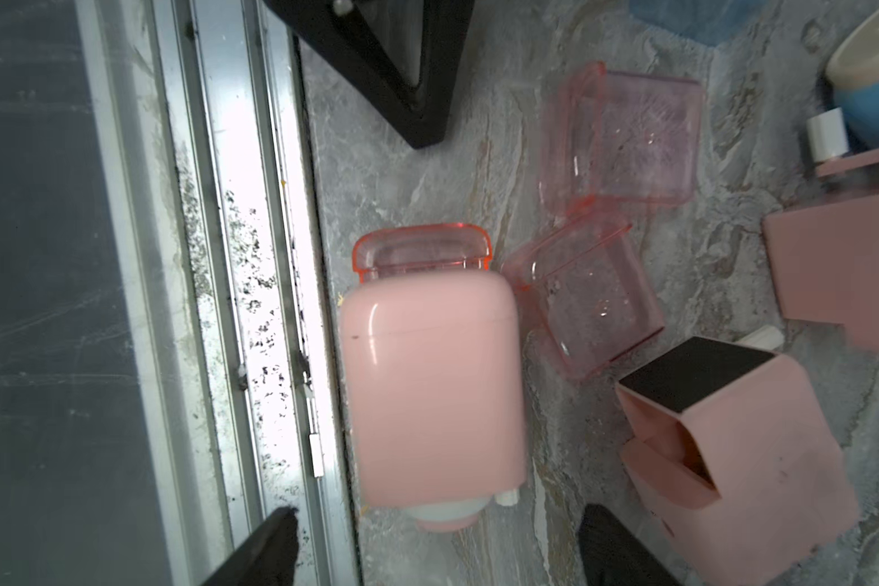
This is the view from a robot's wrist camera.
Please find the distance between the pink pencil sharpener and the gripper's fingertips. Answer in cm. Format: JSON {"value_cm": 3.7}
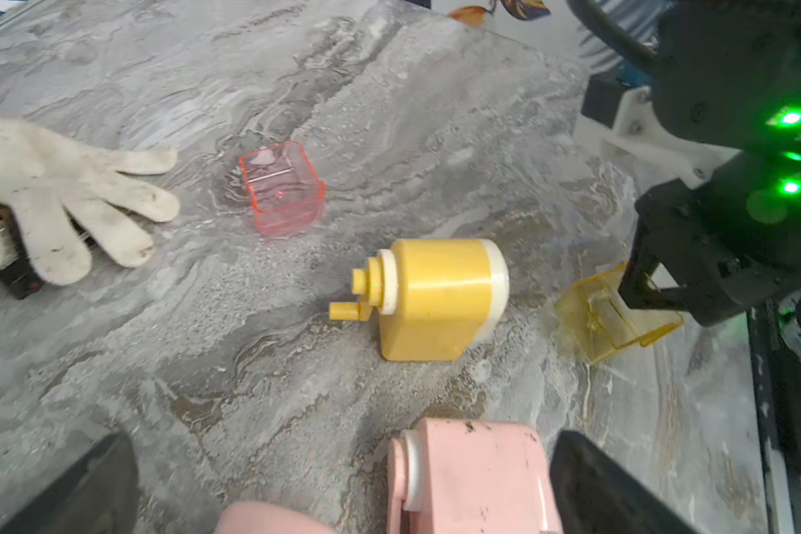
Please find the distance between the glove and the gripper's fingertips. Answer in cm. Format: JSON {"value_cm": 28.8}
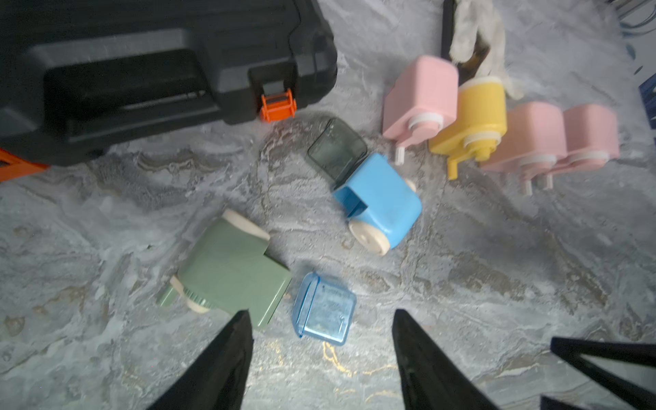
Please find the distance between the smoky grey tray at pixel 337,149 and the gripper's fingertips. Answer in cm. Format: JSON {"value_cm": 21.6}
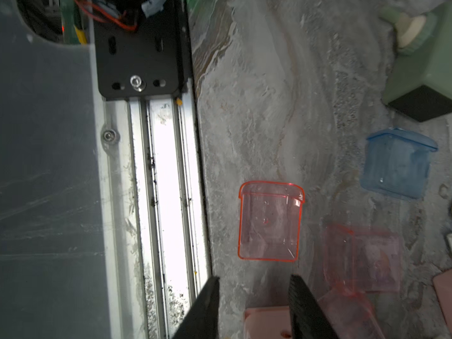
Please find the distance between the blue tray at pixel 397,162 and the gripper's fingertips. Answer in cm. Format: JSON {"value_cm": 17.6}
